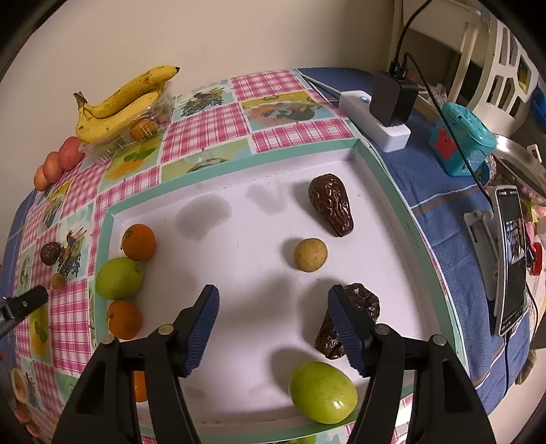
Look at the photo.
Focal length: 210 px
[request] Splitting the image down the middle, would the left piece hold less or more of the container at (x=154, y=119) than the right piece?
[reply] more
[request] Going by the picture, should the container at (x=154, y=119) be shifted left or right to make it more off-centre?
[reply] left
